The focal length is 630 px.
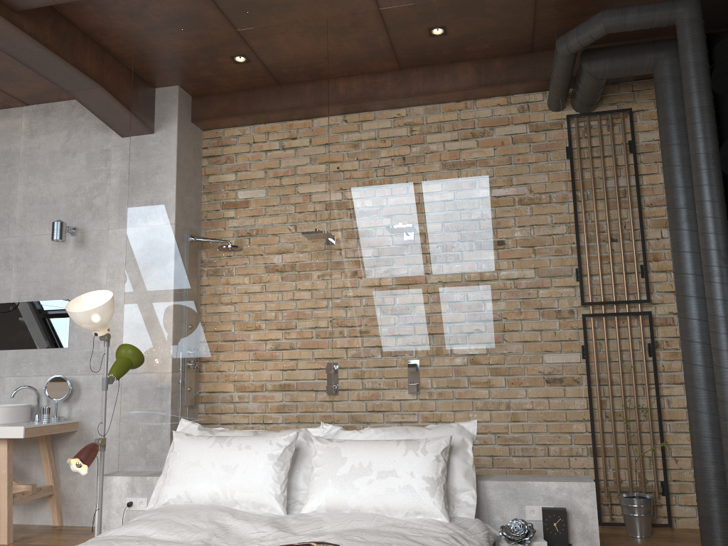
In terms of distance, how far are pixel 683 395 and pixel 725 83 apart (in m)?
2.03

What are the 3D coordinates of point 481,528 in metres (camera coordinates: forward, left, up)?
(2.91, -0.54, -1.18)

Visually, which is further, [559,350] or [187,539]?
[559,350]

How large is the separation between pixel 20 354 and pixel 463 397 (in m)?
3.57

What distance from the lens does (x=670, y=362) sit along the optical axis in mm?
4319

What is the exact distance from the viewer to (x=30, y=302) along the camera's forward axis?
502 cm

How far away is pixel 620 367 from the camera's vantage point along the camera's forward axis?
4.30 meters

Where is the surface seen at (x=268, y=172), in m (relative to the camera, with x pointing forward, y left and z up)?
(4.04, 0.61, 0.64)

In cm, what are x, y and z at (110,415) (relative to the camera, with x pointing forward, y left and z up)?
(473, 190, -107)

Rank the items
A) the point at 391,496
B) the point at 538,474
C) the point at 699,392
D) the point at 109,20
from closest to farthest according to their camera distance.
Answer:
the point at 391,496 < the point at 538,474 < the point at 699,392 < the point at 109,20

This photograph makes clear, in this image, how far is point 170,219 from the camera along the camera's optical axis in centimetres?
414

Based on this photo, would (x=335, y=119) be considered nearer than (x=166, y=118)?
Yes

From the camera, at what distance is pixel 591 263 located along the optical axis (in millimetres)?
4448

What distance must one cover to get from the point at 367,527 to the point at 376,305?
1.34 metres

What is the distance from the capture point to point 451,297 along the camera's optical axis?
3661mm

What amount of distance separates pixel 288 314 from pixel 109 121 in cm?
225

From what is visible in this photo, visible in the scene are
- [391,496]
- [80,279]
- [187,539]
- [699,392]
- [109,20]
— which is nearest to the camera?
[187,539]

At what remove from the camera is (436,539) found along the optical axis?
2.57 m

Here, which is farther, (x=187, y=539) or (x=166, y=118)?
(x=166, y=118)

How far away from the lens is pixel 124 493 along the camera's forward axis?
371 cm

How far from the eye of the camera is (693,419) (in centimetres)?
366

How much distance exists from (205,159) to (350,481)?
2.30m

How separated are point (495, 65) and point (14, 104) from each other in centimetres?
401
